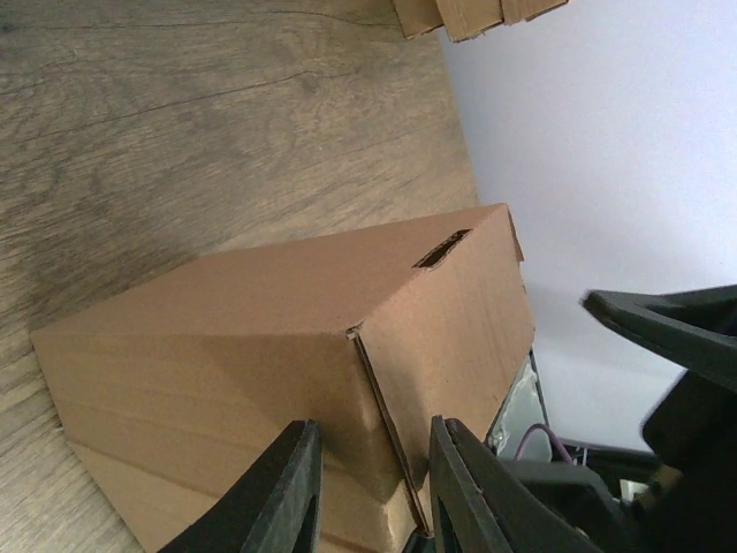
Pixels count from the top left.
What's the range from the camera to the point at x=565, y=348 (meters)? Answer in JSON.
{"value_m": 0.704}
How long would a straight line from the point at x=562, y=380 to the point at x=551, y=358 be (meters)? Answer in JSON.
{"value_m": 0.046}
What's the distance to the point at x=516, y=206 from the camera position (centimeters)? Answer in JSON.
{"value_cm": 62.3}
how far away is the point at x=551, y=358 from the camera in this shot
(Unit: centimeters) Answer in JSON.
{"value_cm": 72.9}
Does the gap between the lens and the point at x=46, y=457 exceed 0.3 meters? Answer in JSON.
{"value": false}
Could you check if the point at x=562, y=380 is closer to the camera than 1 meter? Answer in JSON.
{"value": true}
